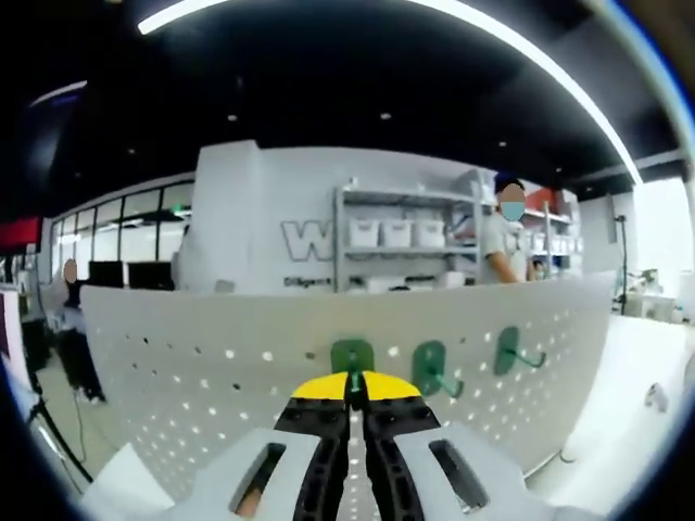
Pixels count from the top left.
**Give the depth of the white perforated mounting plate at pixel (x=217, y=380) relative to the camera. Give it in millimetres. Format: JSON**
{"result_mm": 123}

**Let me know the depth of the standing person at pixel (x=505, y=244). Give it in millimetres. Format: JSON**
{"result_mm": 1208}

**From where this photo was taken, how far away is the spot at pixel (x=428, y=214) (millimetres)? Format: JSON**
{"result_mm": 2774}

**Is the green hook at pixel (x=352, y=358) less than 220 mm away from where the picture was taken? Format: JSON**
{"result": true}

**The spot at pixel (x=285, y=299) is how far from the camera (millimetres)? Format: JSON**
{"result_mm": 128}

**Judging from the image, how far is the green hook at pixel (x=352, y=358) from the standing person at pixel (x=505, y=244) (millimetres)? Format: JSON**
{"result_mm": 1463}

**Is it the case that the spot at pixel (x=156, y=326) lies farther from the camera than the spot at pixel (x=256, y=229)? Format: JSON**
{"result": false}

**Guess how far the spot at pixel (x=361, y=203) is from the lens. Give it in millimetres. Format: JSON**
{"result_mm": 2475}

